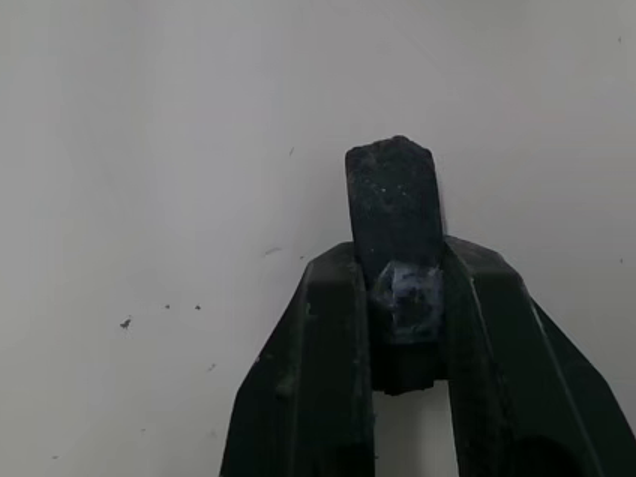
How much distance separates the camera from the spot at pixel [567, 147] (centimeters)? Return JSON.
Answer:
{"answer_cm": 10.5}
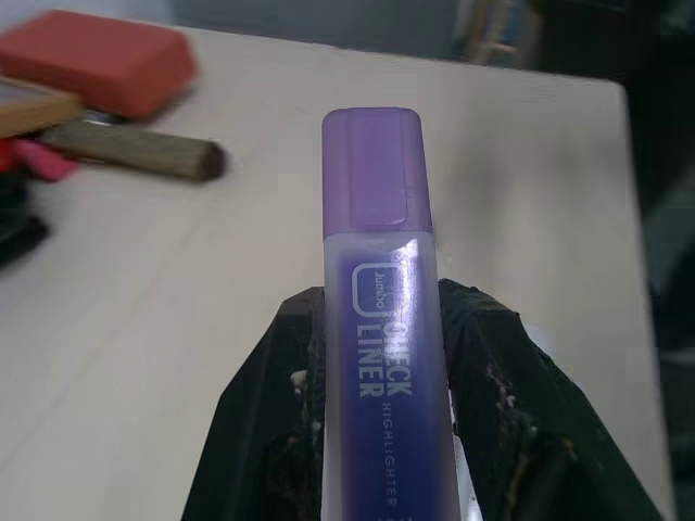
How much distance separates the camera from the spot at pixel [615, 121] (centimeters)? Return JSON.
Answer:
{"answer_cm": 49.1}
